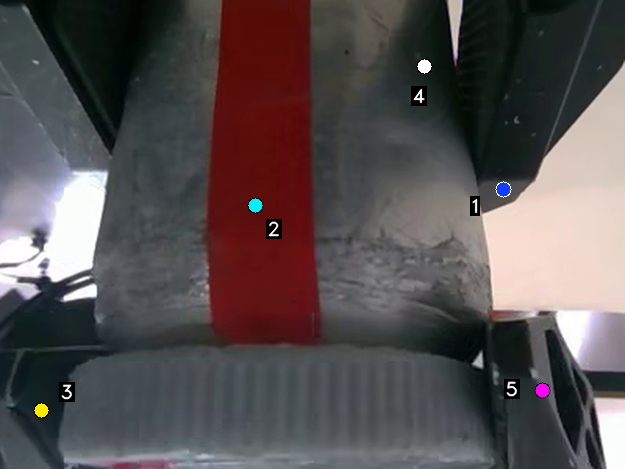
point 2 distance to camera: 61 mm
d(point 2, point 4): 28 mm
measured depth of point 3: 75 mm
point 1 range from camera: 81 mm
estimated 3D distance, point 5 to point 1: 30 mm
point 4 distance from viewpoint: 73 mm
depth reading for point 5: 61 mm
